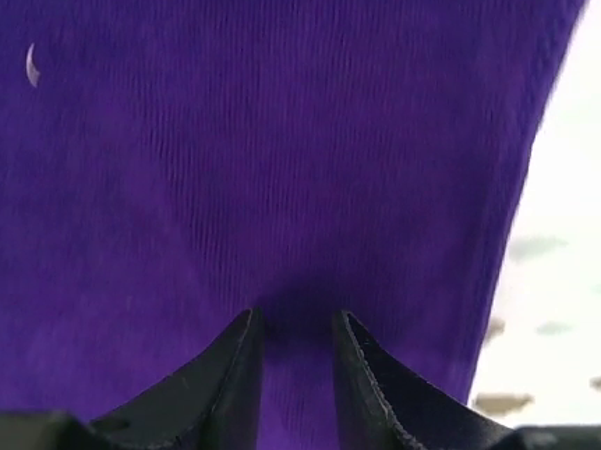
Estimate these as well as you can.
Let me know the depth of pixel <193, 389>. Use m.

0.089 m

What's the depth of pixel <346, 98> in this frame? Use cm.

13.1 cm

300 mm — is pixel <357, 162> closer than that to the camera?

yes

